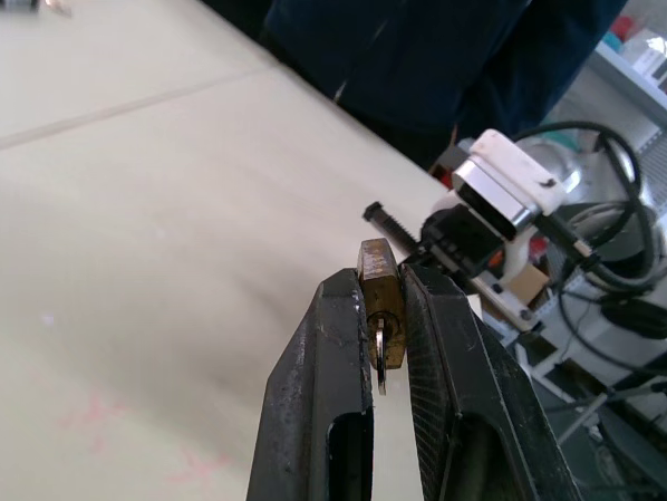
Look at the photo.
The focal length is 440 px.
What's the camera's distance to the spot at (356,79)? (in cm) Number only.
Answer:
68.9
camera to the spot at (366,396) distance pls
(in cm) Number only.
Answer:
6.1
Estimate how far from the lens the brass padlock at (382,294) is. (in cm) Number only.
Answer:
9.5
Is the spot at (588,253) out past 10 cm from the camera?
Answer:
Yes.
